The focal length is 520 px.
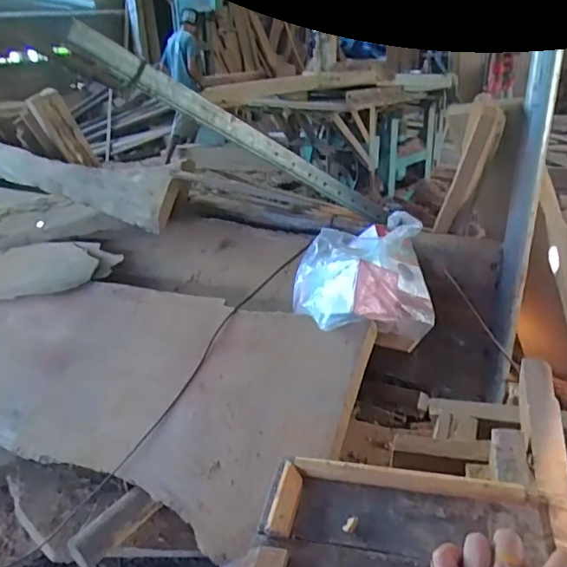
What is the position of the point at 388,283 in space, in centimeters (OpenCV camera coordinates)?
(23.1, -0.1, 114.3)

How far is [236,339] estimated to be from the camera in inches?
47.02

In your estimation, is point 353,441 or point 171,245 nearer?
point 353,441

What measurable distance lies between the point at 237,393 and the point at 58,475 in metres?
0.633

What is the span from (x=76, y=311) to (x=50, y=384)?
0.253m

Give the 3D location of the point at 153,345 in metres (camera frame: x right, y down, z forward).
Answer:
(-0.326, 0.155, 1.308)

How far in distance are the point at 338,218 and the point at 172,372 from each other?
0.672 metres

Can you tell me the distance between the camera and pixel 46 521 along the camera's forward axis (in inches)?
49.52

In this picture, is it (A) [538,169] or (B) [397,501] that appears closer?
(B) [397,501]

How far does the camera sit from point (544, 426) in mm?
580

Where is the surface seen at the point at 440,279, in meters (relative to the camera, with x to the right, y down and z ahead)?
(0.426, -0.010, 1.412)

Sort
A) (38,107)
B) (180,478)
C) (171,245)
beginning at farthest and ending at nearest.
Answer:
1. (38,107)
2. (171,245)
3. (180,478)

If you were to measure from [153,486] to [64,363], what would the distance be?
0.474m

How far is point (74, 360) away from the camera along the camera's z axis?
1.378 meters

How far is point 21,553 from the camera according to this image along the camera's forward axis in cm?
130.6

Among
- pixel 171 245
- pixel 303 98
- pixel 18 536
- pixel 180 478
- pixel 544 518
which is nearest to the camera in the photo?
pixel 544 518

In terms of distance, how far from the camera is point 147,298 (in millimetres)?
1386

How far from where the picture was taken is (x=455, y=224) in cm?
137.6

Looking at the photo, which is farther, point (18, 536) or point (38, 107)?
point (38, 107)

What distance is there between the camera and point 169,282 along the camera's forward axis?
5.281ft

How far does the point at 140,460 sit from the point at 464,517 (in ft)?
2.762

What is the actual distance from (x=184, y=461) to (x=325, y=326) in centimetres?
40.8

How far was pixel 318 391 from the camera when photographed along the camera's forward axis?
1.077 meters
